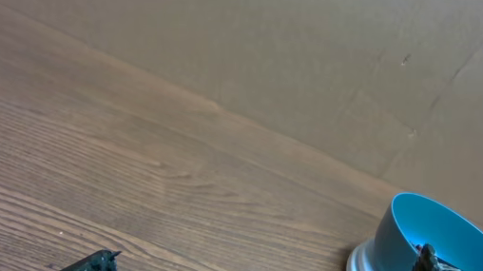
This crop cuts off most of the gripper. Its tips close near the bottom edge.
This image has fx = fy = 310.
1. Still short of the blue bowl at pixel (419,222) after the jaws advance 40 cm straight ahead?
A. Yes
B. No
B
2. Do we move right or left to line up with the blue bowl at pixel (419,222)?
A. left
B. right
B
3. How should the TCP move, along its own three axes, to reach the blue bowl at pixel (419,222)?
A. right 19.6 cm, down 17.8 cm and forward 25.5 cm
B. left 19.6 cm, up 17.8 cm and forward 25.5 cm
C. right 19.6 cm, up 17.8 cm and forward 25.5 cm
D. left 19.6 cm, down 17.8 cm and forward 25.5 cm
A
